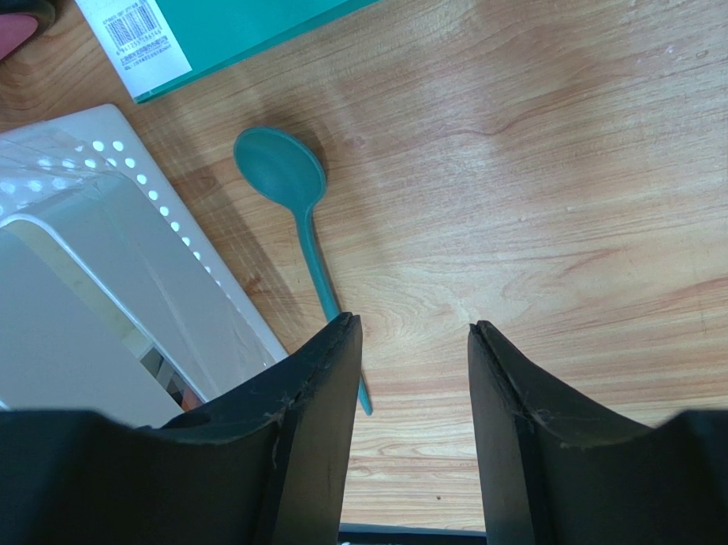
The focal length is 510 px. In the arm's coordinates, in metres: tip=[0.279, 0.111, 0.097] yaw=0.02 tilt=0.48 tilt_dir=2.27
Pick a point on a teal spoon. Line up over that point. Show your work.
Teal spoon: pixel (299, 213)
Where the gripper would land: (476, 211)
Offset right in the picture ≈ -0.084 m
Offset up in the picture ≈ -0.009 m
Picture right, in the arm's axes = (cos(yaw), sin(yaw)) = (cos(0.02), sin(0.02)) = (1.000, 0.020)
Picture up, in the arm's axes = (-sin(yaw), cos(yaw)) = (-0.020, 1.000)
Move = offset right · picture right + offset up · picture up = -0.084 · (1.000, 0.020) + (-0.009) · (-0.020, 1.000) = (-0.084, -0.011) m
Goal = tip + move = (0.279, 0.111) + (-0.084, -0.011) = (0.195, 0.100) m
Length of the move = √((-0.084)² + (-0.011)²) = 0.085 m
Lined up before the move (within 0.02 m)? 0.085 ≥ 0.02, so no
